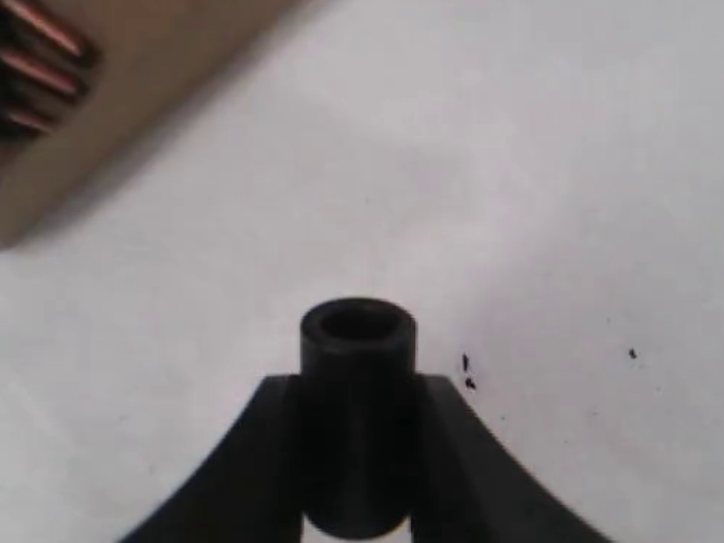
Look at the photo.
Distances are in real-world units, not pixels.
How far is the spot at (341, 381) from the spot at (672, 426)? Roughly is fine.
20 cm
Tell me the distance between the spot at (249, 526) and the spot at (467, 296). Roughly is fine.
18 cm
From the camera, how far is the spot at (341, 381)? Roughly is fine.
10 cm
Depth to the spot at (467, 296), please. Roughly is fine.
25 cm
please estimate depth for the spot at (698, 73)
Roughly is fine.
26 cm
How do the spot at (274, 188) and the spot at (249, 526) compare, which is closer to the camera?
The spot at (249, 526)
